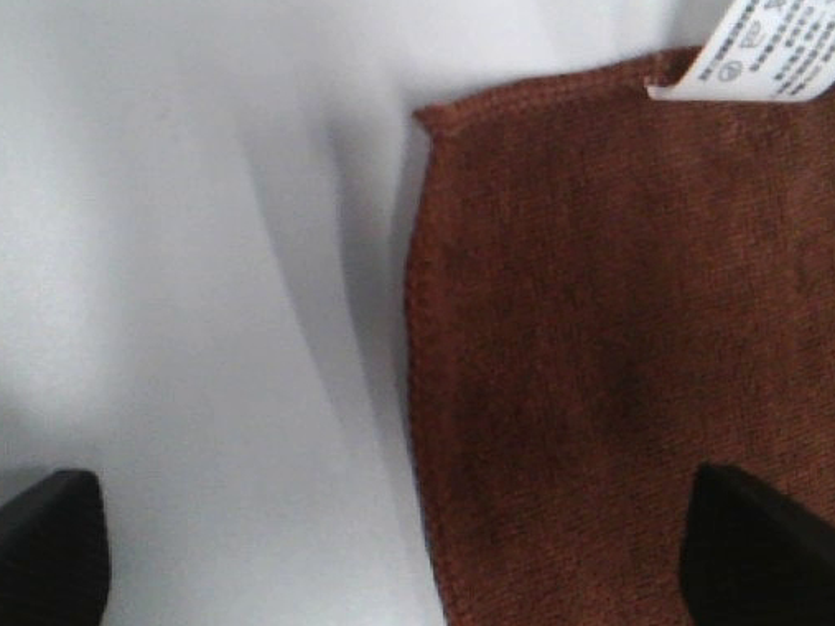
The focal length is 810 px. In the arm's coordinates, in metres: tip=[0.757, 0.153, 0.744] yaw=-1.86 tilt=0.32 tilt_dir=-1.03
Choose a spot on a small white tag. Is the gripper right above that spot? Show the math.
Small white tag: pixel (788, 37)
Going straight down, the gripper lands at: (369, 486)
Error right in the image ≈ 0.061 m
Error up in the image ≈ 0.075 m
Image right, in the arm's axes = (cos(yaw), sin(yaw)) = (cos(-1.86), sin(-1.86)) = (-0.285, -0.958)
Image up, in the arm's axes = (-sin(yaw), cos(yaw)) = (0.958, -0.285)
Move = error right × image right + error up × image up = 0.061 × (-0.285, -0.958) + 0.075 × (0.958, -0.285) = (0.054, -0.080) m
Goal = tip + move = (0.757, 0.153) + (0.054, -0.080) = (0.811, 0.073) m
Distance to move = √(0.054² + (-0.080)²) = 0.097 m
Lined up (within 0.02 m)? 0.097 ≥ 0.02, so no
